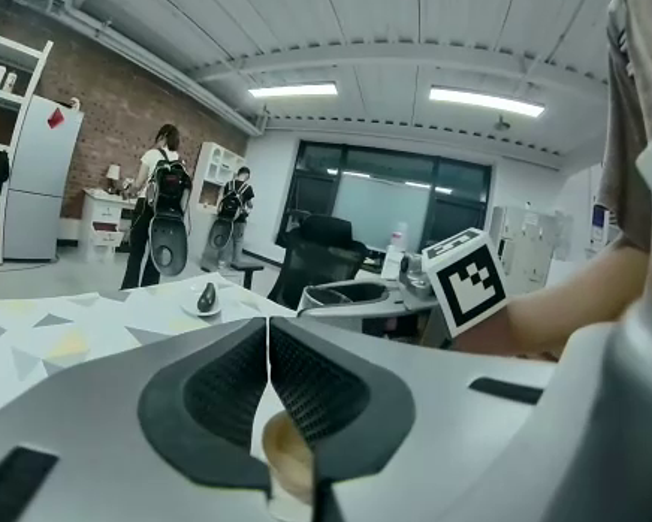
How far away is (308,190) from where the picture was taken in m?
4.233

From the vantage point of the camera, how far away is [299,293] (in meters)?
1.394

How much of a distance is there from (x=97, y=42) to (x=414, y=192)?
5166 millimetres

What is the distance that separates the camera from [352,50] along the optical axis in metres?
1.704

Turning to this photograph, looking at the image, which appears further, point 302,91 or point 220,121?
point 220,121

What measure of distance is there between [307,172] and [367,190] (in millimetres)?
1206

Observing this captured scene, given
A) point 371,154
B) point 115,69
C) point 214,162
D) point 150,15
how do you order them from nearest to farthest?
point 150,15 → point 115,69 → point 214,162 → point 371,154

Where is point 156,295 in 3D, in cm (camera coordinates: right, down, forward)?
(-43.1, 11.2, 49.2)

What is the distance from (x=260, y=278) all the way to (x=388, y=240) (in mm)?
2264

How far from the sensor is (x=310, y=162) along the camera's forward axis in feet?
13.680

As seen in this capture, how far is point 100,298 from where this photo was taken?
361mm

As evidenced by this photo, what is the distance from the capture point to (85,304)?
31.7cm

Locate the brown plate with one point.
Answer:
(290, 461)

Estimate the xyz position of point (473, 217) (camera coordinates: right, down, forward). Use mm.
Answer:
(2565, -631, 3742)

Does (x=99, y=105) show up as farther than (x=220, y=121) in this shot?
No

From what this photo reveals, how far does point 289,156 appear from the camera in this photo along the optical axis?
158.56 inches

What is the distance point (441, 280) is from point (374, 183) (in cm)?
414.4

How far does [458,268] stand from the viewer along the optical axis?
0.188 m
